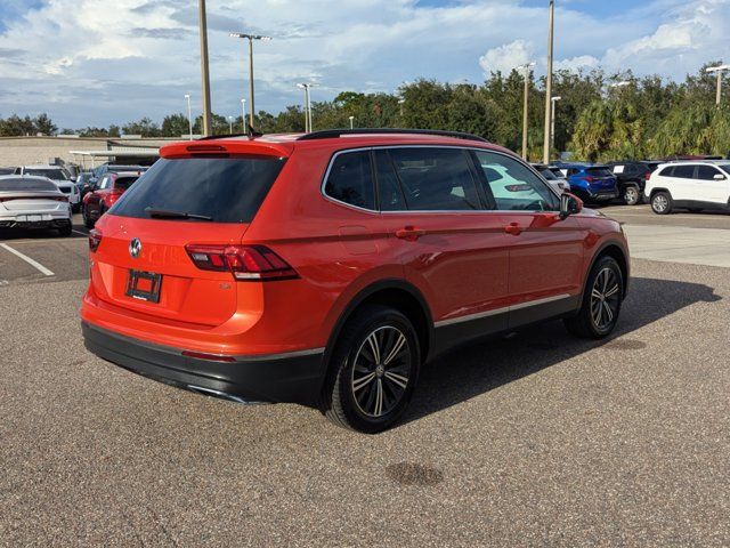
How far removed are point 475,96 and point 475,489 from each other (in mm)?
61005

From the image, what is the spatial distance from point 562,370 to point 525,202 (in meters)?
1.33

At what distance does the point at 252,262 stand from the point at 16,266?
30.7ft

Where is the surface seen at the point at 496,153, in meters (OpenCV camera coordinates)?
(0.99, -0.90, 5.26)

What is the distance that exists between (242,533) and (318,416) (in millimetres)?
1437

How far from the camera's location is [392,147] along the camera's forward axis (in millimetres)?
4418

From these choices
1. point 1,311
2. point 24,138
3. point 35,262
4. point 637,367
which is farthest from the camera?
point 24,138

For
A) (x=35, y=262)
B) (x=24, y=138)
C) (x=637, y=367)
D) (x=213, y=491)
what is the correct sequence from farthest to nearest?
(x=24, y=138)
(x=35, y=262)
(x=637, y=367)
(x=213, y=491)

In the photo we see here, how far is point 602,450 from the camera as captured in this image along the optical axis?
154 inches

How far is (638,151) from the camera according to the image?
1543 inches

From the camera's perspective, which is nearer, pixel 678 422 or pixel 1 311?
pixel 678 422

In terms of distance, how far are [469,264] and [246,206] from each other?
1.68 metres

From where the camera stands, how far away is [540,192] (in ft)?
18.3

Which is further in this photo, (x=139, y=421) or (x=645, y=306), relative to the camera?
(x=645, y=306)

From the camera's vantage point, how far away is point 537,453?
3885 mm

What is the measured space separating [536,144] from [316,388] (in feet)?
171

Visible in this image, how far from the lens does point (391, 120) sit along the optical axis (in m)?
73.1

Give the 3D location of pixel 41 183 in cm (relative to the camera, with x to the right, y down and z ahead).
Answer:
(-721, -202, 1562)

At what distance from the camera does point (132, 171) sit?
18.9 m

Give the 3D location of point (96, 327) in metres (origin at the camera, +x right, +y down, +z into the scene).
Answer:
(-1.61, 0.32, 4.19)

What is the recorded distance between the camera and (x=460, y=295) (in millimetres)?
4637

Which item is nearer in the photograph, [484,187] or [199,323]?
[199,323]

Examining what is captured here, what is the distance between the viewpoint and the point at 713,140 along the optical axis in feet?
117
